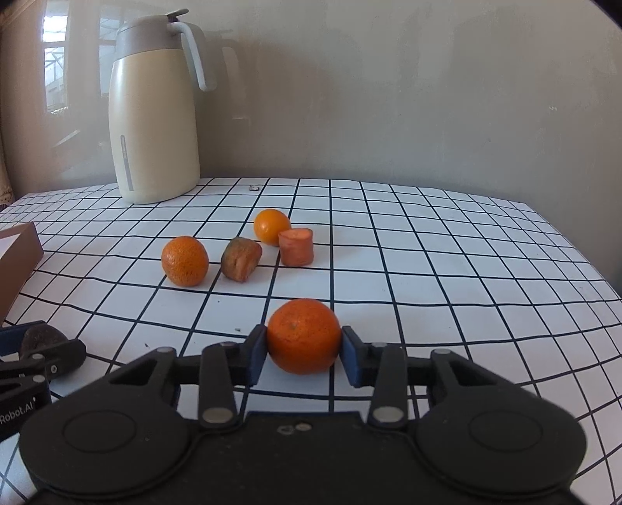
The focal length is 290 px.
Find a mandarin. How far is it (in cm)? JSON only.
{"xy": [304, 336], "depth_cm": 12.8}
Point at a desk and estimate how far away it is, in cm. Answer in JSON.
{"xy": [428, 272], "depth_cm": 24.9}
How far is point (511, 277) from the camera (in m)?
0.243
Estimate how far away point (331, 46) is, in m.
0.349
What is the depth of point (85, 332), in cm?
17.4
